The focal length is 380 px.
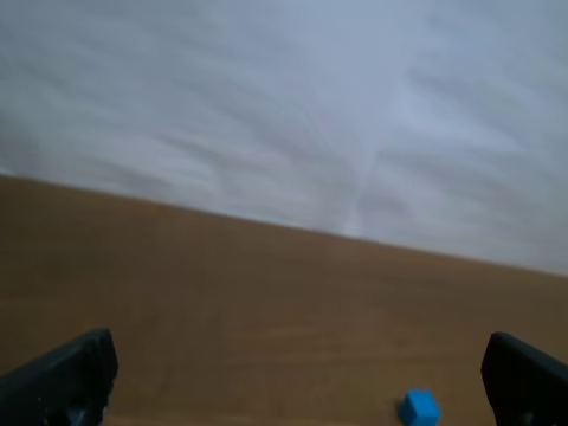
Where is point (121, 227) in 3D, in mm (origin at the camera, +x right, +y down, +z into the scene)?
(-232, 21, 554)

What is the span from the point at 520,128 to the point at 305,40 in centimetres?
40.7

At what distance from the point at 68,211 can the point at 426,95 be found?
1.894ft

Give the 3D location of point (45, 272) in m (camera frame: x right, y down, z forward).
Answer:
(-0.268, 0.067, 0.438)

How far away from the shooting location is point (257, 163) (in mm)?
644

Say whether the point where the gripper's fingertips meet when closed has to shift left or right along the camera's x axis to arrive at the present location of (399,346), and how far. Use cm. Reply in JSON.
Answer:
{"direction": "right", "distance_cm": 14.3}

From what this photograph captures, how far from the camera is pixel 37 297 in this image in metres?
0.40

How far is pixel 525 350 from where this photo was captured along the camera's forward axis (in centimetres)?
8.1

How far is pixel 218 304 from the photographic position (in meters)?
0.46

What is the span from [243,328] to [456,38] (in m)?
0.53

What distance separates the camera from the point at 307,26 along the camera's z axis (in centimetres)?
55.6

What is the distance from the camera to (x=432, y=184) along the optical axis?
2.269ft

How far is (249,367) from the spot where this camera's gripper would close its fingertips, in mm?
320

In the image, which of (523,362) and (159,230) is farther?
(159,230)

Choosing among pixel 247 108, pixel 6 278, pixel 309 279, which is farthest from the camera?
pixel 247 108

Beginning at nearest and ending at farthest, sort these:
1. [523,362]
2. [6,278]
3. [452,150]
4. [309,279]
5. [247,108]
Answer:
1. [523,362]
2. [6,278]
3. [309,279]
4. [247,108]
5. [452,150]

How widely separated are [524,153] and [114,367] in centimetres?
76.8

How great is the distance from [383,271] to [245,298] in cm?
26.7

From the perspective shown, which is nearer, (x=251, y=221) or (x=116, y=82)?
(x=116, y=82)

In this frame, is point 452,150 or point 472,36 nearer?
point 472,36

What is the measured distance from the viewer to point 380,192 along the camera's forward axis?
69.0 cm

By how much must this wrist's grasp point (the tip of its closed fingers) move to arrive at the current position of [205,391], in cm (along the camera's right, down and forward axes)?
(-7.5, 12.8, 25.7)

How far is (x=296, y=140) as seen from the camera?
631 mm

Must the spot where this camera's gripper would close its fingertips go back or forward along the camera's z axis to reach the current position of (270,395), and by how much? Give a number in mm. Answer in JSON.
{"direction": "forward", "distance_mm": 270}

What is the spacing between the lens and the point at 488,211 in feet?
2.40

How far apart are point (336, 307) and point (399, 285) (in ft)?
0.49

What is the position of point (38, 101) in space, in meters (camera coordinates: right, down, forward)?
(-0.359, -0.164, 0.569)
